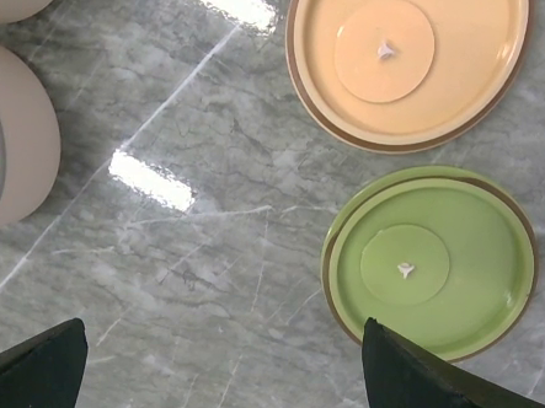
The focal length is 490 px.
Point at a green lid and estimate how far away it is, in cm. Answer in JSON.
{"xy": [429, 263], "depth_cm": 26.2}
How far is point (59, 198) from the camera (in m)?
0.31
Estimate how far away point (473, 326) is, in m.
0.27
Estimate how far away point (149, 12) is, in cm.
26.2
